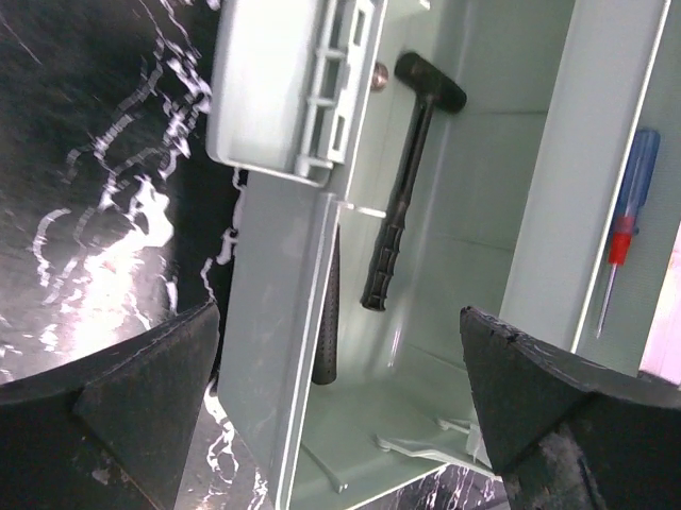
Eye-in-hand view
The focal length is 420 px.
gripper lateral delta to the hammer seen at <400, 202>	Right: 4.8 centimetres
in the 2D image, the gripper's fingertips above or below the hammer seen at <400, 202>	Below
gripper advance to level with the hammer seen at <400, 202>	17.2 centimetres
